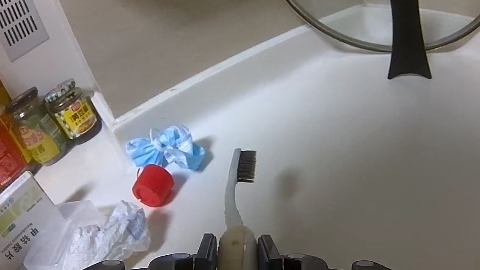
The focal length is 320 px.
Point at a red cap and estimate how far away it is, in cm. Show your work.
Pixel: (153, 185)
Opposite edges: (138, 177), (169, 195)
Apparent span = √((169 − 138)² + (195 − 177)²) = 36 px
Actual span ≈ 3.4 cm
Distance = focal length × actual span / apparent span = 320 × 3.4 / 36 = 30.2 cm
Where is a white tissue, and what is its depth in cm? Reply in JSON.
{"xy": [125, 235], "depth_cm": 23.7}
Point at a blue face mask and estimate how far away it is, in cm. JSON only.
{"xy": [172, 145], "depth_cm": 32.2}
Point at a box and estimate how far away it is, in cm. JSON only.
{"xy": [22, 218], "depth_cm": 26.7}
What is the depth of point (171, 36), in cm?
34.8
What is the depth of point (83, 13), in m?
0.28
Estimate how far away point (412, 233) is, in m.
0.19
